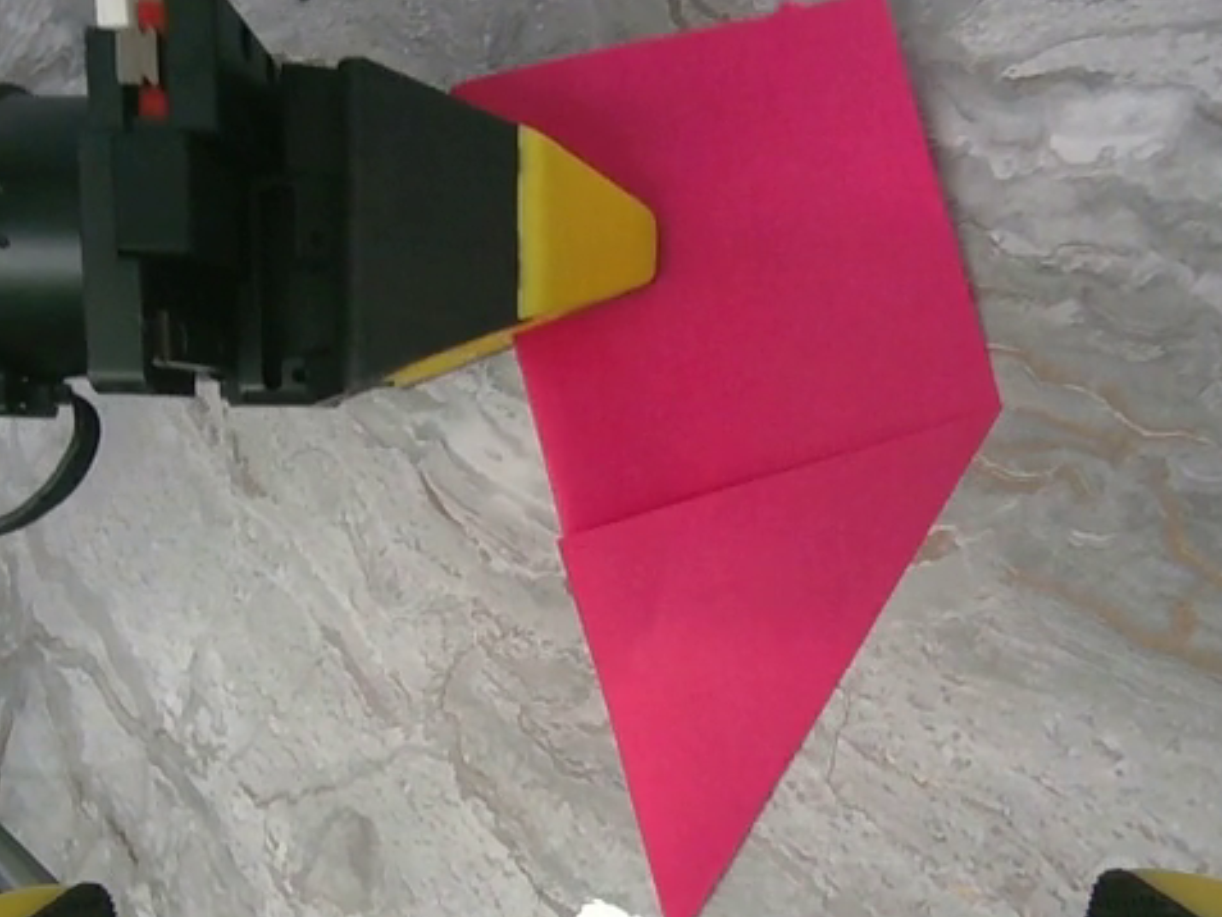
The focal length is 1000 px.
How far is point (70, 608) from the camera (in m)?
0.410
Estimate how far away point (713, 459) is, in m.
0.219
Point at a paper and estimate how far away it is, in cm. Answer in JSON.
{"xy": [762, 423], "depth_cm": 21.5}
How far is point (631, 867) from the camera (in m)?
0.231
